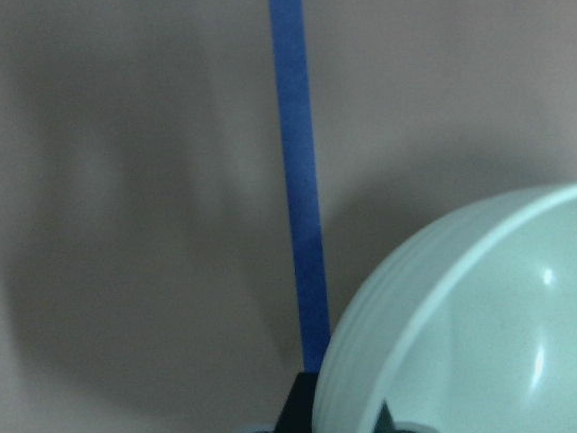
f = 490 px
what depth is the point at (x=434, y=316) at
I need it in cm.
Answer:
That's 15.3 centimetres.
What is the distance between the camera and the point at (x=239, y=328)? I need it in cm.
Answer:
Looks like 15.4 centimetres.
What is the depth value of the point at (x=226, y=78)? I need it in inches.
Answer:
Approximately 5.7 inches.
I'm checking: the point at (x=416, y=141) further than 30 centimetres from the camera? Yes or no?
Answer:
No
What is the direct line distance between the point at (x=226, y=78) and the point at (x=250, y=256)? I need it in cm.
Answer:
It's about 5.4 centimetres.
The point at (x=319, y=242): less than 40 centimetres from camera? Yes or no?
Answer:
Yes
